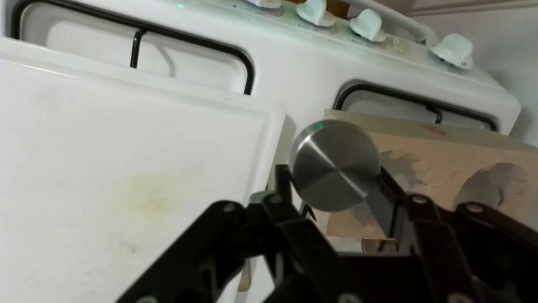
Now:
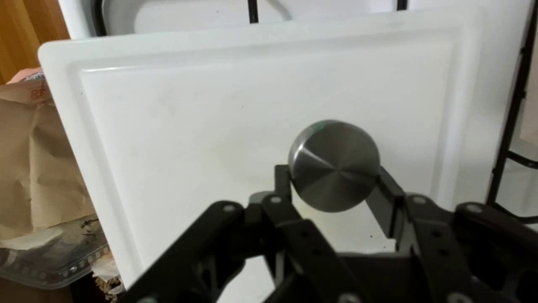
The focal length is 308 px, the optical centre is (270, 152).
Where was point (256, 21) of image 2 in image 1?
[135, 66]
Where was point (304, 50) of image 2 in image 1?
[163, 96]
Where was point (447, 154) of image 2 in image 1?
hidden
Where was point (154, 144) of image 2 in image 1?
[32, 126]
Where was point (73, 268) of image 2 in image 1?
out of view
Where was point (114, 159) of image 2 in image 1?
out of view
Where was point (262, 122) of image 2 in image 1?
[123, 135]
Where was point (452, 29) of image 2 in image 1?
[263, 113]
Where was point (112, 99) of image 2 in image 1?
[7, 83]
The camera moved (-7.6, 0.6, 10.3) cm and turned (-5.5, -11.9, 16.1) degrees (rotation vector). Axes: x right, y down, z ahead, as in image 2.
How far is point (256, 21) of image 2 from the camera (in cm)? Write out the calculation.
Same point in image 1: (135, 66)
Lens distortion: small
Corrected for the turn = (135, 66) rotated by (5.5, 11.9, -16.1) degrees = (182, 72)
Shift in x = 182 − 256 = -74 px
Pixels from centre = 182 − 270 = -88 px
Depth = (focal length × move right − pixels from centre × move ahead) / shift = (308 × (-7.6) − (-88) × 10.3) / (-74) = (-2340.8 − (-906.4)) / (-74) = -1434.4 / (-74) = 19.4 cm
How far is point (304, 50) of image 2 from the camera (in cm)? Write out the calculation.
Same point in image 1: (163, 96)
Lens distortion: small
Corrected for the turn = (163, 96) rotated by (5.5, 11.9, -16.1) degrees = (214, 91)
Shift in x = 214 − 304 = -90 px
Pixels from centre = 214 − 270 = -56 px
Depth = (focal length × move right − pixels from centre × move ahead) / shift = (308 × (-7.6) − (-56) × 10.3) / (-90) = (-2340.8 − (-576.8)) / (-90) = -1764 / (-90) = 19.6 cm
